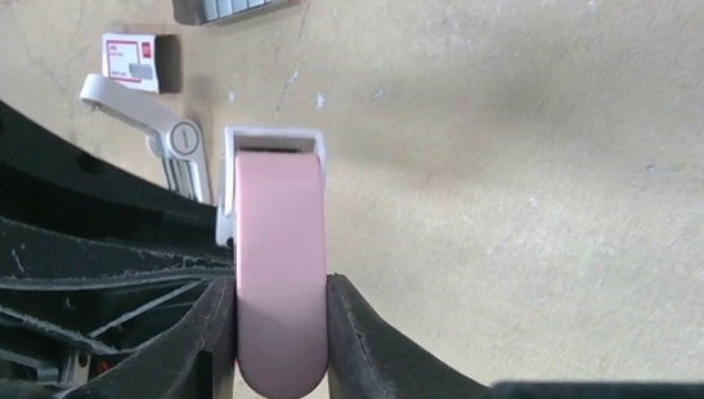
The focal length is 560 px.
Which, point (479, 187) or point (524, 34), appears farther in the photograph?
point (479, 187)

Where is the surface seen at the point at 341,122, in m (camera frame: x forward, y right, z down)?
(0.285, -0.006, -0.038)

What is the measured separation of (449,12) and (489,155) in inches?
2.39

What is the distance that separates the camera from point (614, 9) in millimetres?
201

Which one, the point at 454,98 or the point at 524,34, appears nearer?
the point at 524,34

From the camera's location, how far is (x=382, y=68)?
0.865ft

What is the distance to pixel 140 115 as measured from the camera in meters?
0.327

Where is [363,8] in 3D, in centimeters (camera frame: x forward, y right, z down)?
(26.3, 0.4, -8.8)

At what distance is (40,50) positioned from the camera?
489mm

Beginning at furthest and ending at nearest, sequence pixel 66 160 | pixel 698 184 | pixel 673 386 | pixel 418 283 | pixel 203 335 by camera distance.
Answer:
1. pixel 418 283
2. pixel 698 184
3. pixel 66 160
4. pixel 203 335
5. pixel 673 386

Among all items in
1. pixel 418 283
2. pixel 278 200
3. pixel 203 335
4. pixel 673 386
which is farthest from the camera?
pixel 418 283

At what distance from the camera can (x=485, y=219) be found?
0.808 ft

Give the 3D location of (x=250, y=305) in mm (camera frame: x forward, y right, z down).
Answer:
(132, -25, 26)

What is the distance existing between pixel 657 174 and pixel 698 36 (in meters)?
0.045

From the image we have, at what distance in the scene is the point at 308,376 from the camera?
0.439ft

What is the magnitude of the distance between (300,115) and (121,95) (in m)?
0.109

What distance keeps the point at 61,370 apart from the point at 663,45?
236 millimetres

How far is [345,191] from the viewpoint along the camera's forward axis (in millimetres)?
292

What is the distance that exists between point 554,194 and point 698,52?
0.214 feet

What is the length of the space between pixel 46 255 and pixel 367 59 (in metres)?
0.168

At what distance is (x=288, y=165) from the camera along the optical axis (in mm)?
141

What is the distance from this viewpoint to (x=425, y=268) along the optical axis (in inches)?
10.65

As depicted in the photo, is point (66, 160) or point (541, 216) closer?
point (66, 160)
